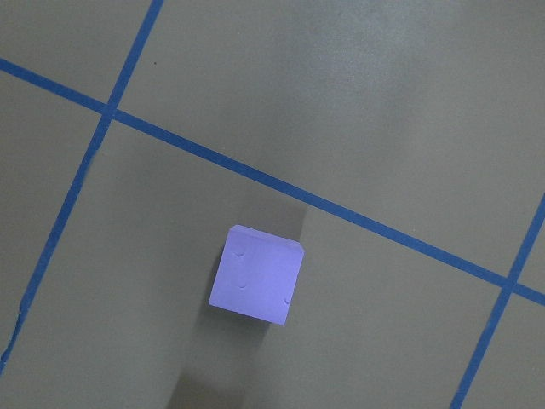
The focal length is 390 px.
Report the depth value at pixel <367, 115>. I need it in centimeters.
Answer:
37.1 centimeters.
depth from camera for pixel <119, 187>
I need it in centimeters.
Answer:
36.8 centimeters.
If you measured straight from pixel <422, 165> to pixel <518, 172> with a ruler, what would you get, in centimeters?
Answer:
9.2 centimeters.
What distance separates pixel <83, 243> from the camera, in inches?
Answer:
14.5 inches.
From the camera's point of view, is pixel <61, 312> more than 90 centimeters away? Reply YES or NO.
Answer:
NO.
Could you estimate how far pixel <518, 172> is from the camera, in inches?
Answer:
14.7 inches.
